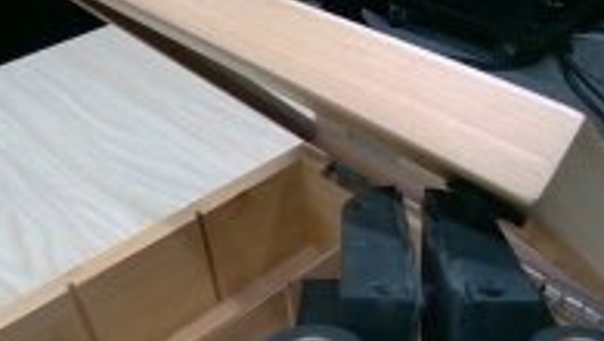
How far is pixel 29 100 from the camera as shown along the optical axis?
617 mm

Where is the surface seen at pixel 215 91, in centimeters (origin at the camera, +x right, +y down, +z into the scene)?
(-7.5, -6.9, 60.3)

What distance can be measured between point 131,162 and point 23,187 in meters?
0.079

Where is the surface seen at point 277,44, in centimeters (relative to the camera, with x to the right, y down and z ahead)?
(-0.4, -2.0, 11.1)

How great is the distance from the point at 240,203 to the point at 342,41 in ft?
0.849

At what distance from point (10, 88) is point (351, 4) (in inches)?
49.55

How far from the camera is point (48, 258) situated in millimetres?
442

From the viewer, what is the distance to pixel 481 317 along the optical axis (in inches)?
2.85

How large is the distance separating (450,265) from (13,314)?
10.45 inches

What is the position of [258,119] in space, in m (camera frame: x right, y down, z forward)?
(-0.034, -0.042, 0.562)

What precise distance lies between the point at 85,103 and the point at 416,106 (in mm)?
553

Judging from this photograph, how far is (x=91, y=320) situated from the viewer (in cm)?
32.5

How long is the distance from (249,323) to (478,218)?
0.213 meters

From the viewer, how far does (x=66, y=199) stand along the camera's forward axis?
0.492 m

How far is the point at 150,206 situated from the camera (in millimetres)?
477

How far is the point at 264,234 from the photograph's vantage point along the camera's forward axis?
1.245 feet

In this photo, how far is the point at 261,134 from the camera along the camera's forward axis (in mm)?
542

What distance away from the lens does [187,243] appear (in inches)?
13.58
